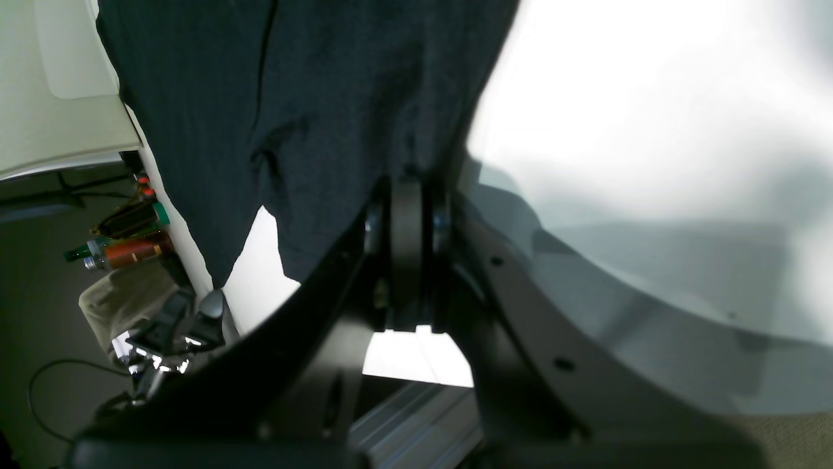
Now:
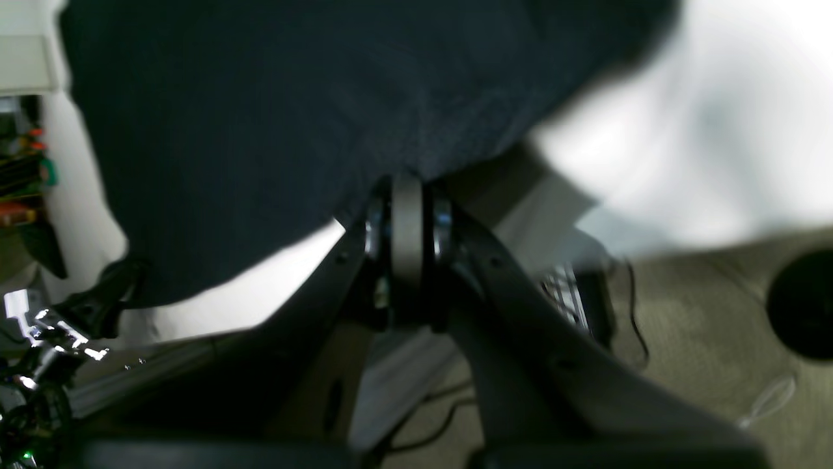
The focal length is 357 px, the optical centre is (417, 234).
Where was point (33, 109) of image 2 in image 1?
[136, 163]
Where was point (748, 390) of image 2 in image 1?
out of view
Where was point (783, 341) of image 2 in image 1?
out of view
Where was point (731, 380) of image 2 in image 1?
out of view
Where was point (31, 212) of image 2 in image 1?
[157, 247]
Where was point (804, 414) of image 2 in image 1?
out of view
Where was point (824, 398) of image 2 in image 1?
out of view
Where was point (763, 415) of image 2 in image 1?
out of view
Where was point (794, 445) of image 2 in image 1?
out of view
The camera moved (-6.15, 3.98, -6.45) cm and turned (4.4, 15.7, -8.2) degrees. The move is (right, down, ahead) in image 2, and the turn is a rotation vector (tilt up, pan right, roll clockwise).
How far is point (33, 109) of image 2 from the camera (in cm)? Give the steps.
In image 1: (136, 163)
Lens distortion: too large to triangulate
Depth by eye ≈ 68.0 cm
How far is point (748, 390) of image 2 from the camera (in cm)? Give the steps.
In image 1: out of view, so can't triangulate
Depth by eye ≈ 72.3 cm
